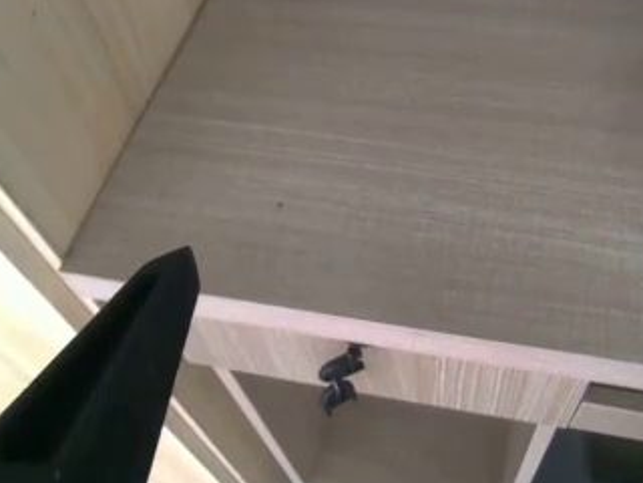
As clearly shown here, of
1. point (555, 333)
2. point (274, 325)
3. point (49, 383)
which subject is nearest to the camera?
point (49, 383)

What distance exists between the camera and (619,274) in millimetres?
358

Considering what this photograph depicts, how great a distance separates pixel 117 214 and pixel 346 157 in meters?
0.15

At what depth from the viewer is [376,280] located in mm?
375

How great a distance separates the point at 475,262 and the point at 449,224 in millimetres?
31

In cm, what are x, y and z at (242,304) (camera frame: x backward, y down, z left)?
(-38.1, 3.6, 4.4)

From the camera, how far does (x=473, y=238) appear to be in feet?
1.26

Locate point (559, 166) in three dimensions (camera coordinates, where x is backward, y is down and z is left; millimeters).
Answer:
(-410, -48, -152)

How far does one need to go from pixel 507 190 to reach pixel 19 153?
0.28m

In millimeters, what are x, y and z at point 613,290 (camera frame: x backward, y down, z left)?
(-353, 27, -164)

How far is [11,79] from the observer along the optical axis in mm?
354

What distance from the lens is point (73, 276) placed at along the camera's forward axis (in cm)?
40.8

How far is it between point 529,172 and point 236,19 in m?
0.26

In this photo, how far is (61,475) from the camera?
8.1cm

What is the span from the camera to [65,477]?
81 mm

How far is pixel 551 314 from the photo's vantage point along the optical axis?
0.35 meters

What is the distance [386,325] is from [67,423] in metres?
0.28

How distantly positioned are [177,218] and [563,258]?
0.767 ft

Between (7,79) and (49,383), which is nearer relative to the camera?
(49,383)

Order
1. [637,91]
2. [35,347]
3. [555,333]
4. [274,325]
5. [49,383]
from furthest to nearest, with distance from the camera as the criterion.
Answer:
[35,347] → [637,91] → [274,325] → [555,333] → [49,383]

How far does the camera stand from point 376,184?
16.39 inches

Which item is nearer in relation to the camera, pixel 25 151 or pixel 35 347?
pixel 25 151

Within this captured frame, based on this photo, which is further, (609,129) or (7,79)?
(609,129)
